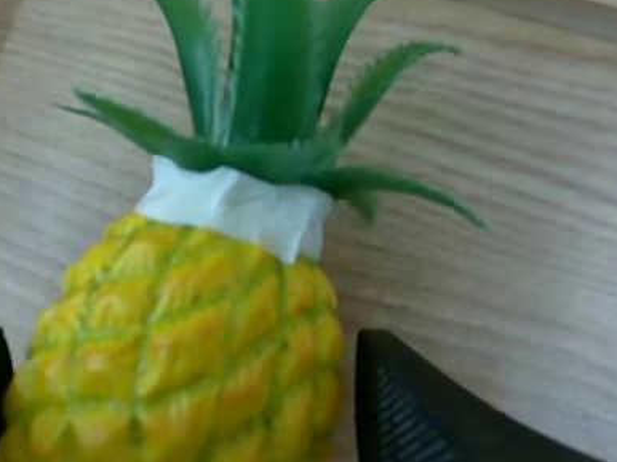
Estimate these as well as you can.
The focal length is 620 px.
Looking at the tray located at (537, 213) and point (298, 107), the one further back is the tray located at (537, 213).
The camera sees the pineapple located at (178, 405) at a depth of 8.4 cm.
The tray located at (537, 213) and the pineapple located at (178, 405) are 9.3 cm apart.
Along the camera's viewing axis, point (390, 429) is 9.9 cm out.
